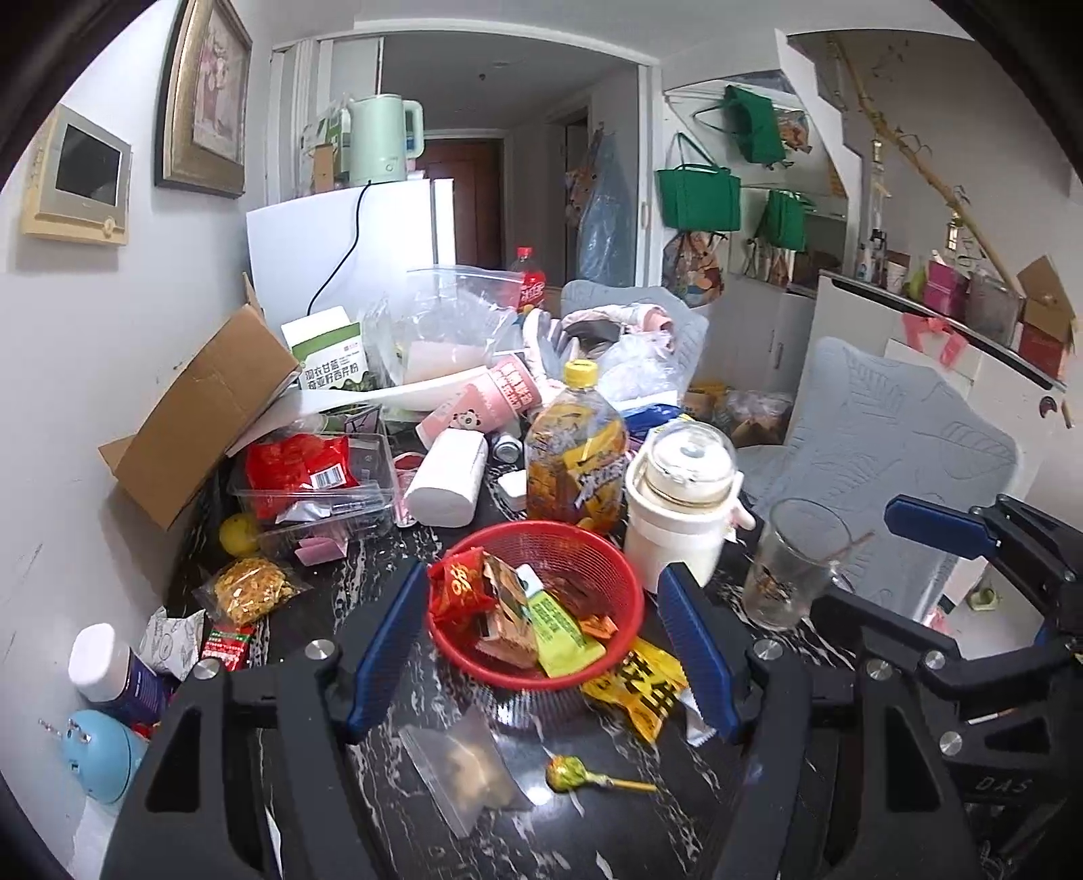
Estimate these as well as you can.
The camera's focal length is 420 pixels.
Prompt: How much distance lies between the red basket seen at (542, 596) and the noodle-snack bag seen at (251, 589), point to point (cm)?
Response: 30.6

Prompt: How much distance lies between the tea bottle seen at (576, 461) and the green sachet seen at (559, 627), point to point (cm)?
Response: 14.8

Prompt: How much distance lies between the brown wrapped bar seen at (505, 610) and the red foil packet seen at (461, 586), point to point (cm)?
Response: 4.7

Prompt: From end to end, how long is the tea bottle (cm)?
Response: 15.6

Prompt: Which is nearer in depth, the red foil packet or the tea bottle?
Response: red foil packet

